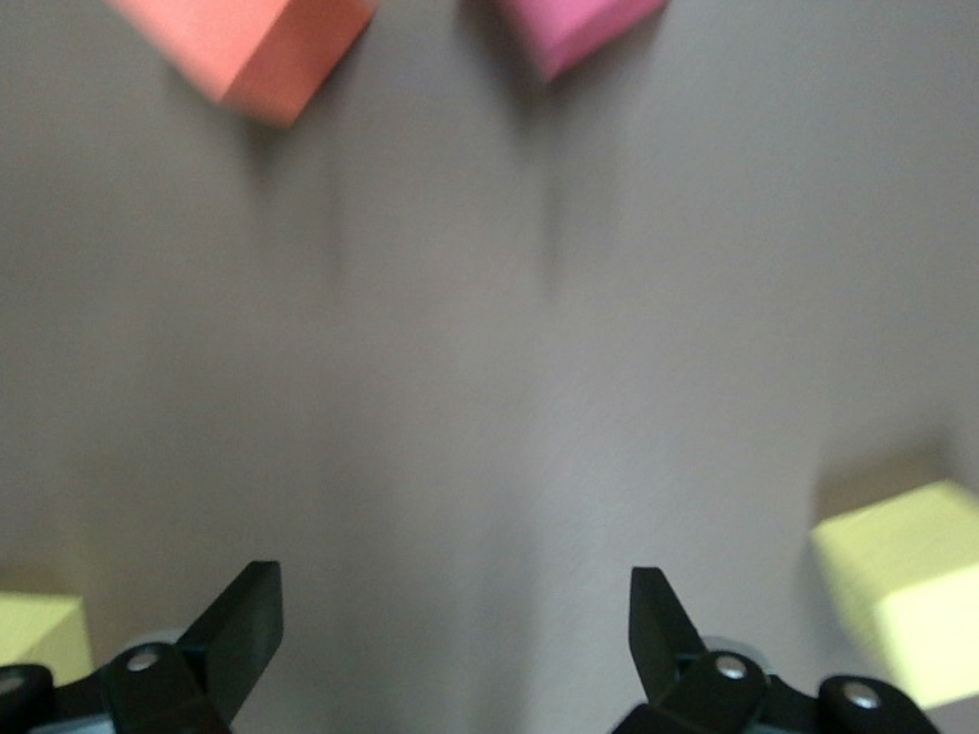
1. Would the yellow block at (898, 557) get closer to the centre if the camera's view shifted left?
no
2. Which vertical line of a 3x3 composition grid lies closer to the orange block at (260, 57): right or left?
left
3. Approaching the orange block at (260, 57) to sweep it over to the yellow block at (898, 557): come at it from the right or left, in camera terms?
left
